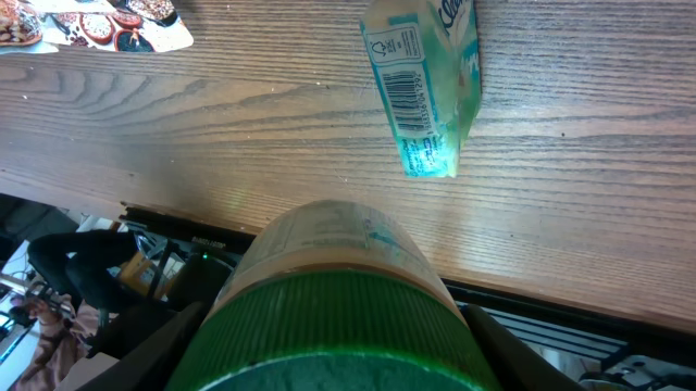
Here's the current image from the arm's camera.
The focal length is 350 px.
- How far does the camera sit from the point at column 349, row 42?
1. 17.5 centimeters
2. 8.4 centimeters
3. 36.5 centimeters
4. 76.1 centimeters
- 1.
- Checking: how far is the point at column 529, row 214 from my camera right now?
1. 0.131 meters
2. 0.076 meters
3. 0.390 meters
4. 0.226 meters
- 4.
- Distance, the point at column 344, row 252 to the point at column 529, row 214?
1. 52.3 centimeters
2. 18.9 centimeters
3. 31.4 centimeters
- 2.
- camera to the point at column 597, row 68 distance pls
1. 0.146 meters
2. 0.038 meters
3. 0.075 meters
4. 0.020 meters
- 1.
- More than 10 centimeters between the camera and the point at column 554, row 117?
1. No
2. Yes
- 2.
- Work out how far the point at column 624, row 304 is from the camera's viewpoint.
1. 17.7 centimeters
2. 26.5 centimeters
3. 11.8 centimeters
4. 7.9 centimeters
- 2.
